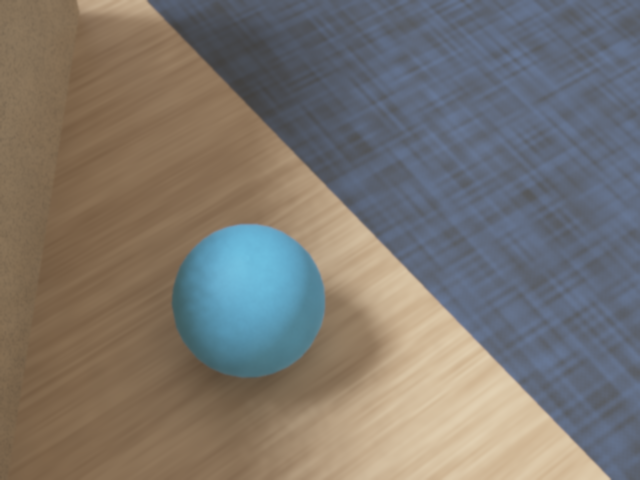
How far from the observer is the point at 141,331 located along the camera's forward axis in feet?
1.412

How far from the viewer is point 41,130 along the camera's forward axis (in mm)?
451

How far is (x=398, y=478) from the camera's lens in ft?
1.302

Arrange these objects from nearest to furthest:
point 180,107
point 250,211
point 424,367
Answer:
point 424,367
point 250,211
point 180,107

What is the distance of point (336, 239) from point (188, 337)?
9.2 centimetres

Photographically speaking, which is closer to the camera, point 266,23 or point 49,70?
point 49,70

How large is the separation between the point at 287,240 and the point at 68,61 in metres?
0.172

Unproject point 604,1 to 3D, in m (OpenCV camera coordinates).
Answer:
(0.141, -0.118, 0.541)

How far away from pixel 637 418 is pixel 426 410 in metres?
0.080

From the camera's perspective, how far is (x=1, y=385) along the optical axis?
0.388m

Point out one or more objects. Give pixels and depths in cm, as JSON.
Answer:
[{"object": "ball", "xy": [248, 300], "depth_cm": 37.7}]

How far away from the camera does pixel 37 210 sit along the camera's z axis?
44.3cm

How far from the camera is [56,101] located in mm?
479

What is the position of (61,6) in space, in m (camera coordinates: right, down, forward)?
(-0.116, -0.105, 0.491)

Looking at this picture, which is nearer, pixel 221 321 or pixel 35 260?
pixel 221 321

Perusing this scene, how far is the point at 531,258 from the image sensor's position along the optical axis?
0.453 metres

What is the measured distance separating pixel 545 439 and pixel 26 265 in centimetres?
20.9

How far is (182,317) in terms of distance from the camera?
1.278 feet
